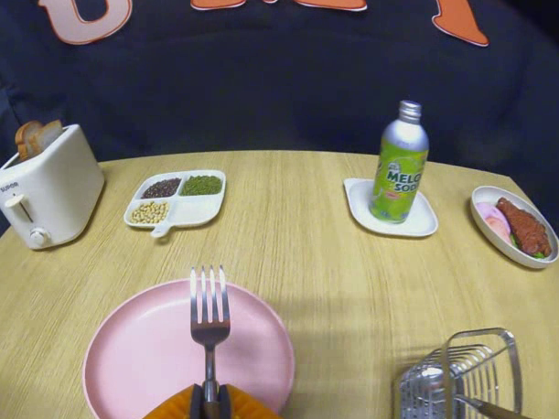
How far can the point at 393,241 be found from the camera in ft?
1.26

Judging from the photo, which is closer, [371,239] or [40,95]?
[371,239]

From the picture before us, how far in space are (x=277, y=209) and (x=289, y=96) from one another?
33.8cm

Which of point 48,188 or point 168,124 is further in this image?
point 168,124

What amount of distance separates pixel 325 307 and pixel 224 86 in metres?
0.56

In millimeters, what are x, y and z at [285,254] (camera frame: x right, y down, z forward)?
(8, 63, 363)

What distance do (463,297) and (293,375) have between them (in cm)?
23.7

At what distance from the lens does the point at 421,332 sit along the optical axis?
10.38 inches

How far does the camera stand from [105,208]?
46.7 centimetres

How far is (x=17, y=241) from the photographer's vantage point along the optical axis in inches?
15.46

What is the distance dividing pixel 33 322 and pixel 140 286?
157 millimetres

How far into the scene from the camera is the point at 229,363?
0.23 metres

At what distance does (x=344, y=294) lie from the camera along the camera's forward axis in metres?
0.31

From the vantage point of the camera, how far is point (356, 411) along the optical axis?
19.3cm

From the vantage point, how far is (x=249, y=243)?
382 mm

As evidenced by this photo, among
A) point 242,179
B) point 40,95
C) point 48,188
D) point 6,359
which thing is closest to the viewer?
point 6,359

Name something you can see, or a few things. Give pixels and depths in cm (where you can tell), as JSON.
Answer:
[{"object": "pink plate", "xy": [141, 355], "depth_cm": 22.7}, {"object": "fork", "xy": [209, 318]}, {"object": "green bottle", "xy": [400, 165], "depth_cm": 34.6}, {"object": "small white square dish", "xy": [420, 221], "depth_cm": 40.9}, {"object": "white toaster", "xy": [47, 188], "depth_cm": 32.3}, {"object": "white tray", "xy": [177, 198], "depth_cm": 44.7}]

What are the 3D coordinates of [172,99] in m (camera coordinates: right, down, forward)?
(-0.233, -0.314, 0.644)
